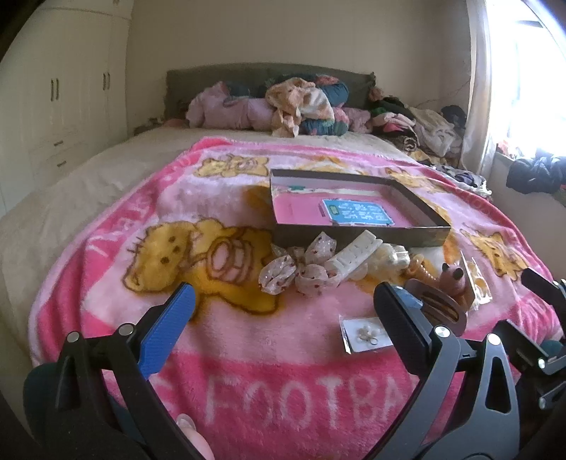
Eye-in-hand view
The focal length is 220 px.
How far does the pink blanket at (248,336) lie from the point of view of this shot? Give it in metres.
0.178 m
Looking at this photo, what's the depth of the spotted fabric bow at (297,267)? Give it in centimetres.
23.7 cm
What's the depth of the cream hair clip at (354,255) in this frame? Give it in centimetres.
23.3 cm
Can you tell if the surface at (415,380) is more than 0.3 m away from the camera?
no
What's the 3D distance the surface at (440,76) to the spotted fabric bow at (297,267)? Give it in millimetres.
2977 mm
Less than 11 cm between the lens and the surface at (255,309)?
no
